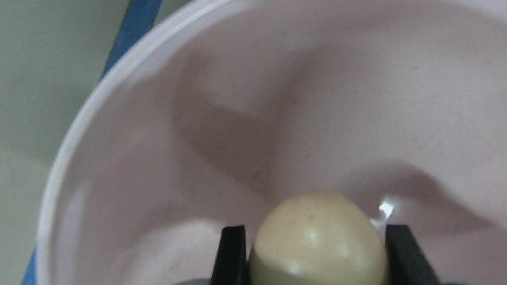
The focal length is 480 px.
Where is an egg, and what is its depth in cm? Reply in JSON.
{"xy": [319, 278], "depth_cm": 13.6}
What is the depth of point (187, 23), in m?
0.169
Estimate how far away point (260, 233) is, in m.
0.151
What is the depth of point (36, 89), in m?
0.171
